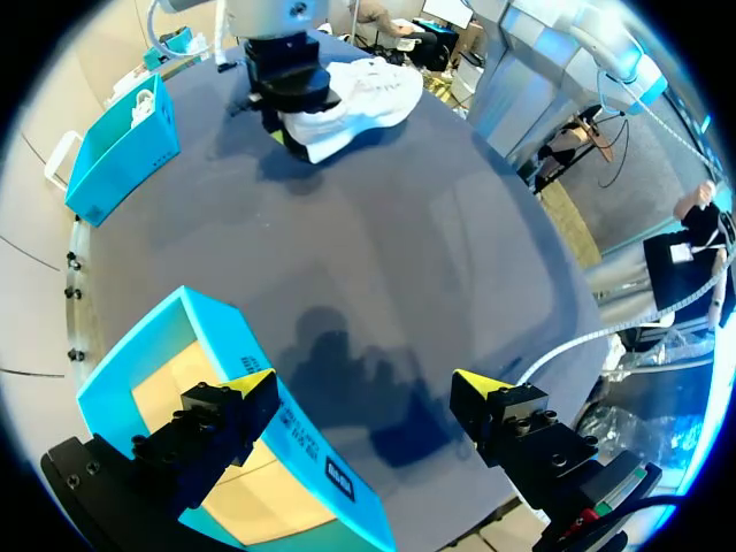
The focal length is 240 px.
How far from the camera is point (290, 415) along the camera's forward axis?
0.24 meters

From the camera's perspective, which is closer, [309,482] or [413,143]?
[309,482]

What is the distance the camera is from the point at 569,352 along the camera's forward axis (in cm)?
36.8

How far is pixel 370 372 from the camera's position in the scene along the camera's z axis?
0.32 m

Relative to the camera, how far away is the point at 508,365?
346 millimetres

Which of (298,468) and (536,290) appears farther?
(536,290)

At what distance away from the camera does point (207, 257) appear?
1.077 feet

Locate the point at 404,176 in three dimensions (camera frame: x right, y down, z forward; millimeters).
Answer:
(69, -190, 408)

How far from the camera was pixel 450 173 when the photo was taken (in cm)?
42.6

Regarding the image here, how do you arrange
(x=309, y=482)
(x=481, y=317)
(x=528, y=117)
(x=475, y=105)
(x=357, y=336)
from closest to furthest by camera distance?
(x=309, y=482) → (x=357, y=336) → (x=481, y=317) → (x=528, y=117) → (x=475, y=105)

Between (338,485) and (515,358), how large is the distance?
341 mm

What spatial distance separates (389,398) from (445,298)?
0.562 feet

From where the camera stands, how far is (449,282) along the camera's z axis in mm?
367

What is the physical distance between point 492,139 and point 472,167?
474mm

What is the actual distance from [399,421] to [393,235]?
28.2 centimetres

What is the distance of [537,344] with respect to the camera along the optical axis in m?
0.36

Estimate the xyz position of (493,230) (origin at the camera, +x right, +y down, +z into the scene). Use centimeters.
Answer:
(24.0, -9.6, 40.6)

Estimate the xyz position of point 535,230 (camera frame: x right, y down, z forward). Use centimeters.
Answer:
(36.6, -11.0, 42.5)

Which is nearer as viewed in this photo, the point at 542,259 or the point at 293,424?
the point at 293,424

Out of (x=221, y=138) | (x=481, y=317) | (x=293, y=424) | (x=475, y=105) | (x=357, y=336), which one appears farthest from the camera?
(x=475, y=105)

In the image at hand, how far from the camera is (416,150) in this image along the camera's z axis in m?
0.43

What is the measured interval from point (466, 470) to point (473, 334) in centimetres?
24.4

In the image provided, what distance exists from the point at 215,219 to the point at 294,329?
0.766 feet
